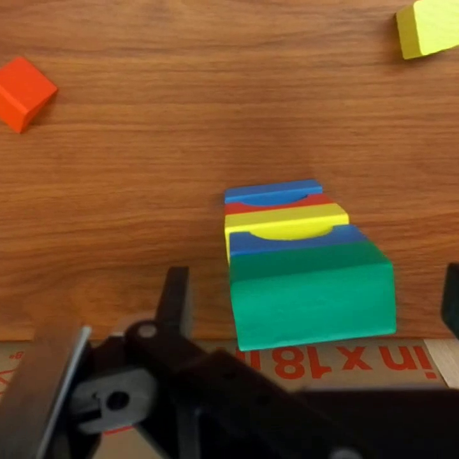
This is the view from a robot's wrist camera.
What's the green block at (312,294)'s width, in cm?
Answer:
3.8 cm
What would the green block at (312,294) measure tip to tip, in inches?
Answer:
2.4 in
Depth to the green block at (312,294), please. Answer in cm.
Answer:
17.4 cm
